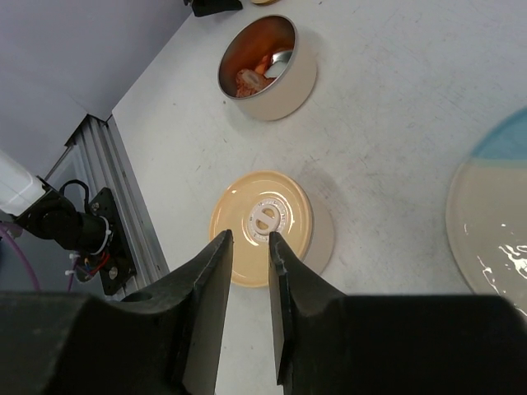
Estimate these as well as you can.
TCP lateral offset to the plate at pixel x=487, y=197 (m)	right by 0.194
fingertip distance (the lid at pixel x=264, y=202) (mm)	166
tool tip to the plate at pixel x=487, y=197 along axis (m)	0.092
